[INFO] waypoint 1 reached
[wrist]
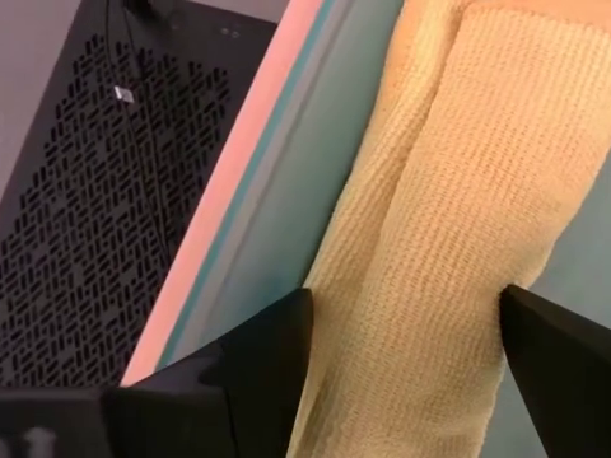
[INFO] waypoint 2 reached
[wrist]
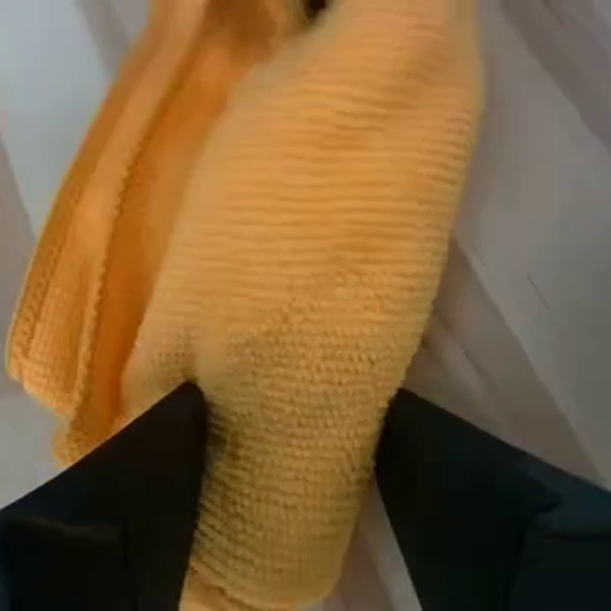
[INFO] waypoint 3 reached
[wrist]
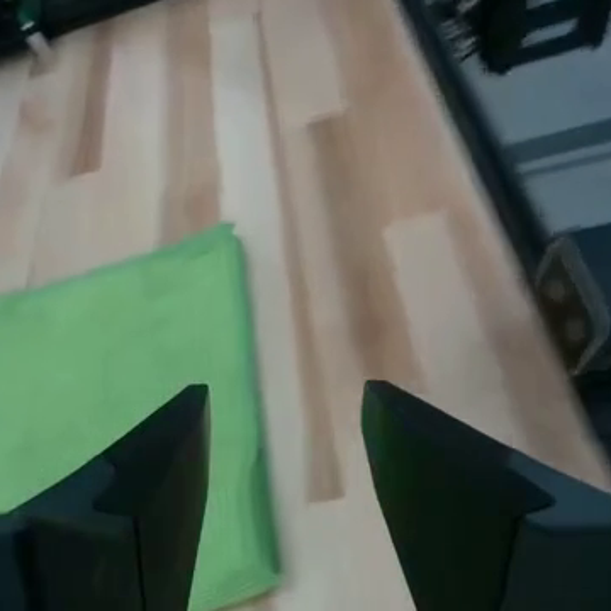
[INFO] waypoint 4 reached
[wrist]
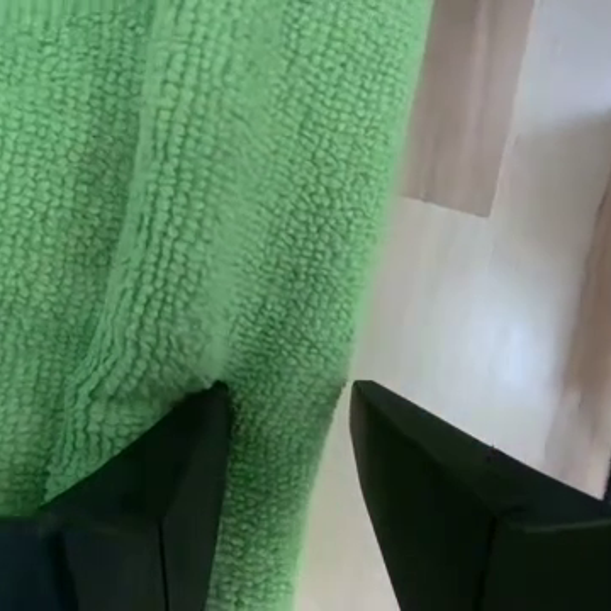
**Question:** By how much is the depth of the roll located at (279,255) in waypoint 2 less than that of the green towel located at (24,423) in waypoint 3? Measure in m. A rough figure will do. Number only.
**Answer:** 0.18

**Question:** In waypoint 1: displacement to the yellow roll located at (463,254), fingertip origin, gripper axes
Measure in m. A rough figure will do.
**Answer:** right 0.01, up 0.02, back 0.01

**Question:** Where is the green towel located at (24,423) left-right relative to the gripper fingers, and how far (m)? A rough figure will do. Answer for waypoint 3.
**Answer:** left 0.12

